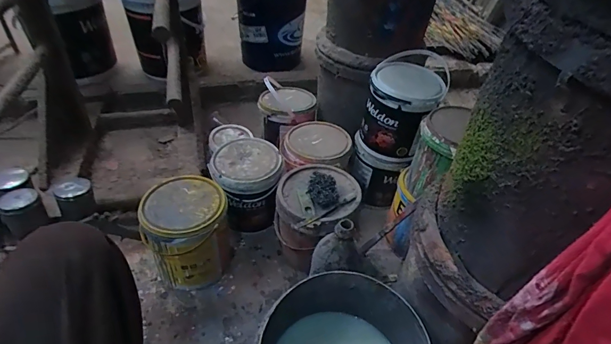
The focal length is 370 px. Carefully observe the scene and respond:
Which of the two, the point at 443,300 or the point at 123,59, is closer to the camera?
the point at 443,300

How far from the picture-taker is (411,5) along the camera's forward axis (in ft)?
2.990

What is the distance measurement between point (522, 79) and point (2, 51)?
5.911ft

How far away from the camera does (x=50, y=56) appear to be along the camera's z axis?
1.050 metres

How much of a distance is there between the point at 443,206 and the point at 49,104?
4.011ft

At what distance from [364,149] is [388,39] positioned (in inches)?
11.64

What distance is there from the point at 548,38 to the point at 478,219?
22.5cm

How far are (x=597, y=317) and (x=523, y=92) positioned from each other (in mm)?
201

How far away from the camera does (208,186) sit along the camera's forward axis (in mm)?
840

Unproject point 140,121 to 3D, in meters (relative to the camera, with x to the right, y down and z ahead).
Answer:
(-0.592, -0.183, 1.334)

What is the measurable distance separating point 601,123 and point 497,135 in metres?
0.105

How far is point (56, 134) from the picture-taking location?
48.53 inches

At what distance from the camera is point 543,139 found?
0.345m

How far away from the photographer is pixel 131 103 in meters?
1.349

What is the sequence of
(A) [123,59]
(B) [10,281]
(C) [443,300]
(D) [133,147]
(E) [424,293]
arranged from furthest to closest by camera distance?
(A) [123,59]
(D) [133,147]
(E) [424,293]
(C) [443,300]
(B) [10,281]

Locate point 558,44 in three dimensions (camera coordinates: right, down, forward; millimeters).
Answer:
(203, -102, 298)

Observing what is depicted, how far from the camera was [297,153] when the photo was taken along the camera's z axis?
96.4 centimetres

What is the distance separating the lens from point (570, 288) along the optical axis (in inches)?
12.43

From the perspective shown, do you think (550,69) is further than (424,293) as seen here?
No

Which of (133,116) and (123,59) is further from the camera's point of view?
(123,59)

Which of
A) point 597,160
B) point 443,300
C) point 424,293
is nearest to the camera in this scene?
point 597,160

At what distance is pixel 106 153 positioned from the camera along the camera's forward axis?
1211 millimetres

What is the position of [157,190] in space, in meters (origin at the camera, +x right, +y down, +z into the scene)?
(-0.322, 0.041, 0.810)
